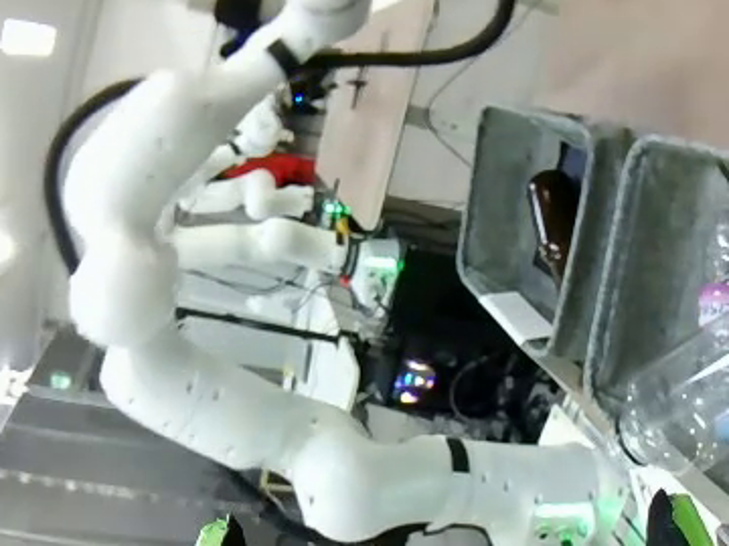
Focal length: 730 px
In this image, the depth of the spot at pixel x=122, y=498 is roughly 423.7 cm.
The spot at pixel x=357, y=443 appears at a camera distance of 82.8 cm.
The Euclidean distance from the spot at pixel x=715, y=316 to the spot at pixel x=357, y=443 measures 43.9 cm.
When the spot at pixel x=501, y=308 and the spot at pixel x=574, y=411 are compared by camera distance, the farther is the spot at pixel x=574, y=411.
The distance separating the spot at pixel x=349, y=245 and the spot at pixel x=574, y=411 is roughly 108.8 cm.
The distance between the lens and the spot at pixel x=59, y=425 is 464.5 cm.
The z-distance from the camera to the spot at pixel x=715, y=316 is 54.0 cm.
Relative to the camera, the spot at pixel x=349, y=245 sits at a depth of 197.6 cm.
